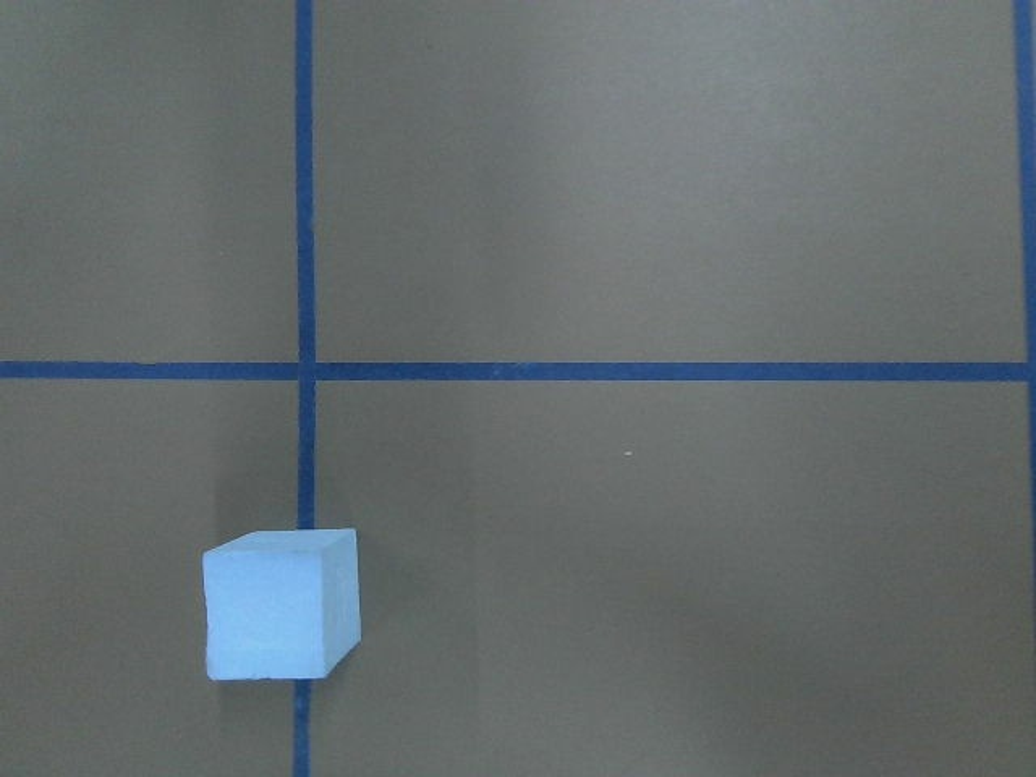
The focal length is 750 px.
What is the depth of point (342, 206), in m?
0.423
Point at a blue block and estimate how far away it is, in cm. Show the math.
Position in the image: (282, 590)
Edge pixels: (207, 607), (358, 602)
Size in the image = sqrt((358 - 207)^2 + (607 - 602)^2) = 151 px
Real size ≈ 7.7 cm
Depth = focal length * real size / size in the image = 750 * 7.7 / 151 = 38.2 cm
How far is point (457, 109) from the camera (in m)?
0.419
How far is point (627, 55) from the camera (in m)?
0.413
